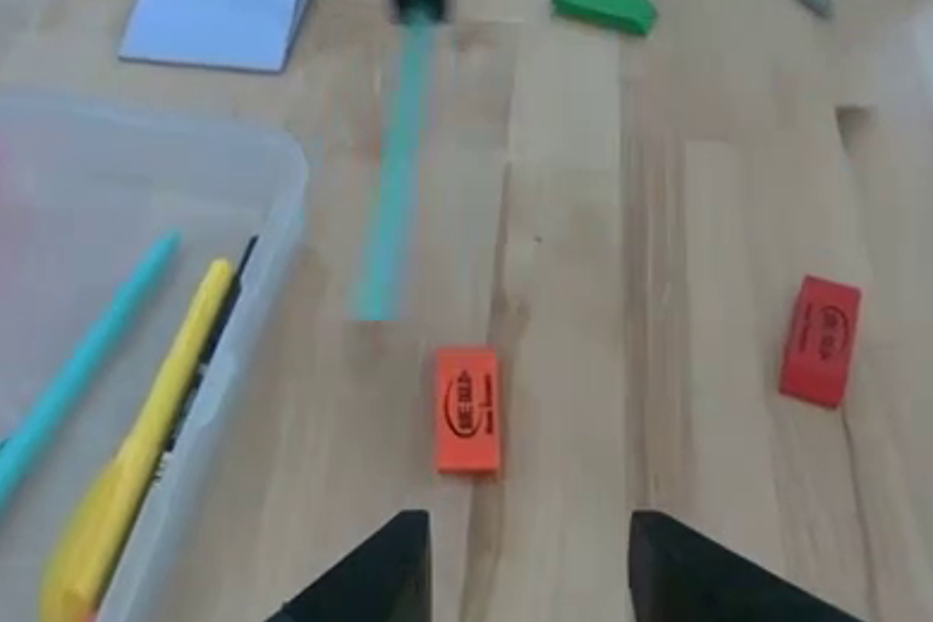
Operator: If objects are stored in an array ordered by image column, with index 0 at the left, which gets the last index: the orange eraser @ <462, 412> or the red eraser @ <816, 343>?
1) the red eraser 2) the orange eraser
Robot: 1
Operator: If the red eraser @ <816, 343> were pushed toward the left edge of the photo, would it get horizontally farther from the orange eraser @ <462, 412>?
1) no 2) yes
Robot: 1
